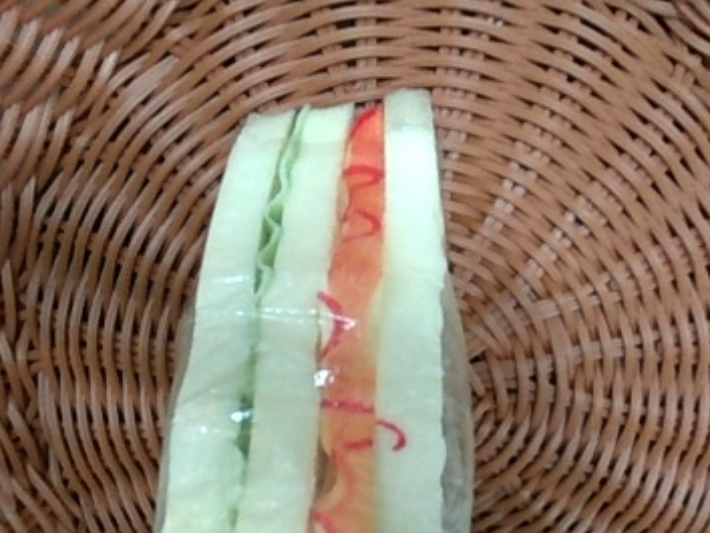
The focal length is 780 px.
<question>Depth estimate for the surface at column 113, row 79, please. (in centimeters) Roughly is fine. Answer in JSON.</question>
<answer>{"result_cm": 21}</answer>
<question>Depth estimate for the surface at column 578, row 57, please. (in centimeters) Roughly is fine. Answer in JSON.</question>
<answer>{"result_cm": 20}</answer>
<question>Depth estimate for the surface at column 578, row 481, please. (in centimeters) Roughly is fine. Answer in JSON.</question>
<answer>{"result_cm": 21}</answer>
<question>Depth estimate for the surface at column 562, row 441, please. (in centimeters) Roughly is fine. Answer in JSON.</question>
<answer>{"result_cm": 21}</answer>
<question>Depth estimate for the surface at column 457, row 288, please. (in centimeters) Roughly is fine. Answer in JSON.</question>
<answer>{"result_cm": 21}</answer>
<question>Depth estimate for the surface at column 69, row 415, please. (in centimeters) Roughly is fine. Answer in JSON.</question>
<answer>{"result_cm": 22}</answer>
